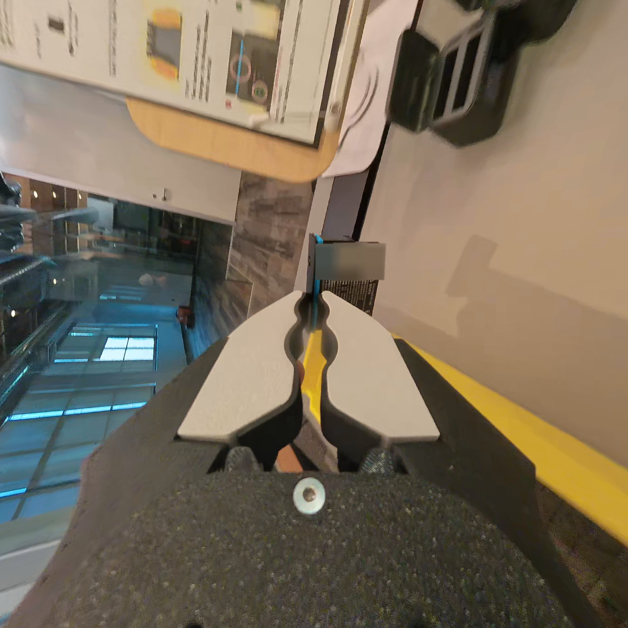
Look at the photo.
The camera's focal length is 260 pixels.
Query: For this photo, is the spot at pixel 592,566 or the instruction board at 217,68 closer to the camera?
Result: spot at pixel 592,566
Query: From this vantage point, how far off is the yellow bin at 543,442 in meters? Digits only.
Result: 0.162
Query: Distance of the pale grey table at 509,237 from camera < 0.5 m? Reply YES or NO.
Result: YES
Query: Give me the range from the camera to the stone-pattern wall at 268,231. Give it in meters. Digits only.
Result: 2.611
